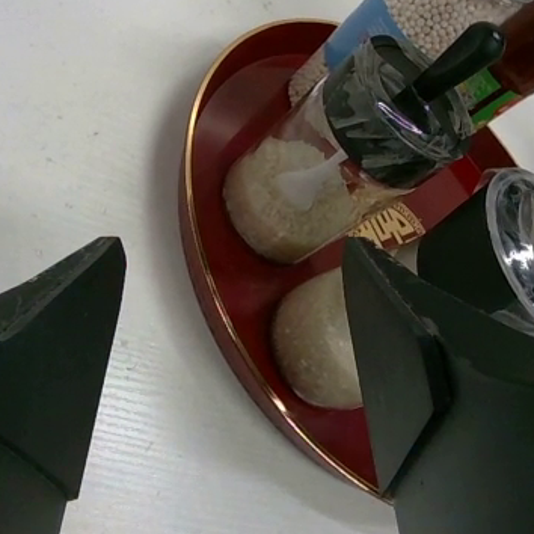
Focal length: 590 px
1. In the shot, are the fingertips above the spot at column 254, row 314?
Yes.
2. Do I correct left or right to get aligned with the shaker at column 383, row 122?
Right.
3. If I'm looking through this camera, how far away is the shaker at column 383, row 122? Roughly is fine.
22 centimeters.
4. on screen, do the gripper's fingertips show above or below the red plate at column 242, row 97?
Below.
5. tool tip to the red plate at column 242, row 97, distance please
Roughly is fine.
21 centimeters.
